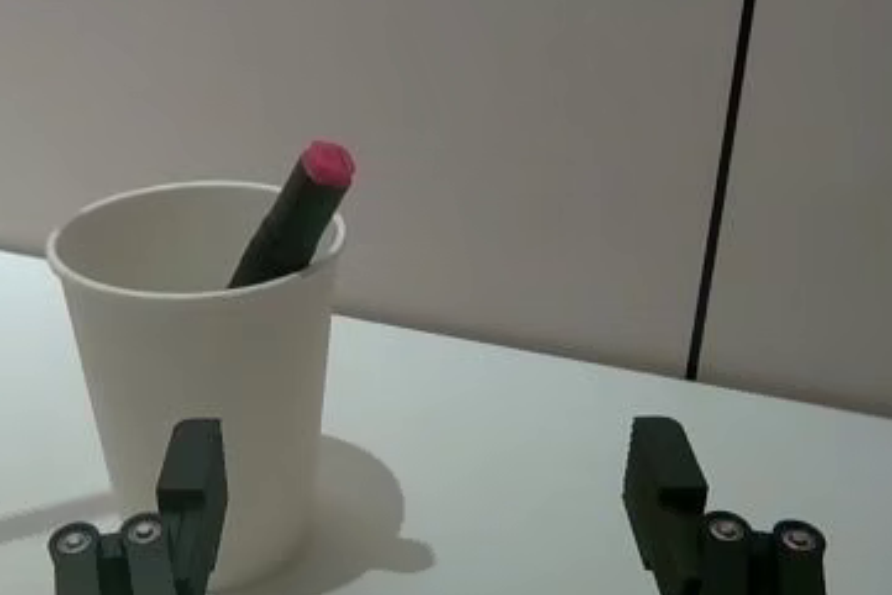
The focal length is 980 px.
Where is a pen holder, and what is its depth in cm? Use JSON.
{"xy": [176, 344], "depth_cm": 26.2}
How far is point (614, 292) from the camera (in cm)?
43.3
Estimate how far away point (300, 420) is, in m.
0.301
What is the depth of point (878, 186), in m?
0.376
